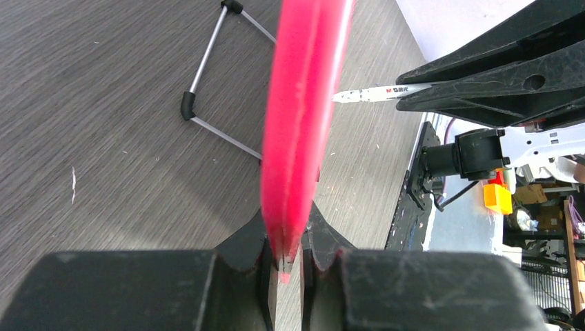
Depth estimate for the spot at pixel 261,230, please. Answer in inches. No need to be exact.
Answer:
about 4 in
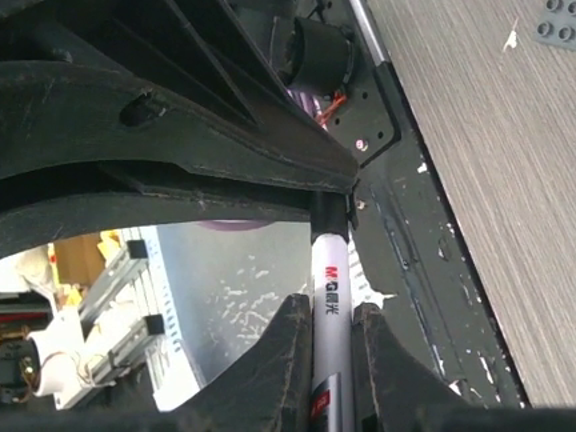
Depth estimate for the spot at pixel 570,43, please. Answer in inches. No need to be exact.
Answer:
about 14 in
